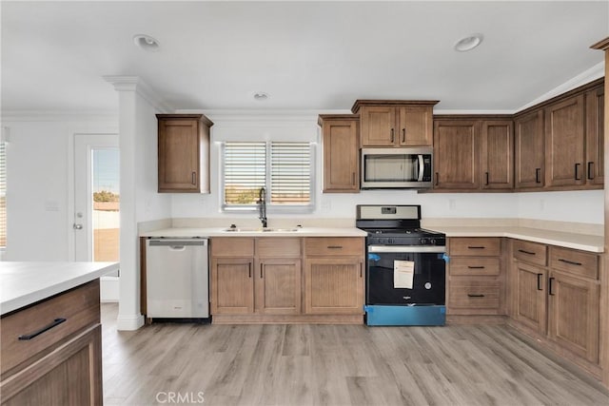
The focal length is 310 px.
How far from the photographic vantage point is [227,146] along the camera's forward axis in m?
3.80

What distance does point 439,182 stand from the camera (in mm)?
3400

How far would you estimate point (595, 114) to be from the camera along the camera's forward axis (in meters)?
2.35

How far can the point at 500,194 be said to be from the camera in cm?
368

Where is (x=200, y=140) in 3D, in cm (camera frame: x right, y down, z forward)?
(-115, -69, 336)

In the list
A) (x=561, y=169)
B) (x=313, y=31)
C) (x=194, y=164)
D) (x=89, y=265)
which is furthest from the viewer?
(x=194, y=164)

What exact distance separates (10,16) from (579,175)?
165 inches

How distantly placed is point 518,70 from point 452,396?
2610 mm

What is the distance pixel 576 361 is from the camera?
2.26 metres

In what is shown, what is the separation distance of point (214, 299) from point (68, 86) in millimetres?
2545

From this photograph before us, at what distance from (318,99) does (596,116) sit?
92.3 inches

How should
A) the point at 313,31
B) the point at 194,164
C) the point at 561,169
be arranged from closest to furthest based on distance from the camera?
the point at 313,31
the point at 561,169
the point at 194,164

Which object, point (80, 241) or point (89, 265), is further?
point (80, 241)

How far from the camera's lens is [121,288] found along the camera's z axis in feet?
9.55

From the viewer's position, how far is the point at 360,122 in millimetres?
3289

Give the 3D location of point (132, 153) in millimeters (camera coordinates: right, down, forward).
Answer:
(-1617, -466, 2877)

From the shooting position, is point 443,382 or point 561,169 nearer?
point 443,382

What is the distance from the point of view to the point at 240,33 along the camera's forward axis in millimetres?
2045

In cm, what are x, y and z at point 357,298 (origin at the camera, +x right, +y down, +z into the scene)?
(53, 95, 304)

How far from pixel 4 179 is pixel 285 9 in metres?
4.25

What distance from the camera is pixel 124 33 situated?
2.05 m

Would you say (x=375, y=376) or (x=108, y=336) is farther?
(x=108, y=336)

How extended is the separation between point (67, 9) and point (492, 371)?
11.9ft
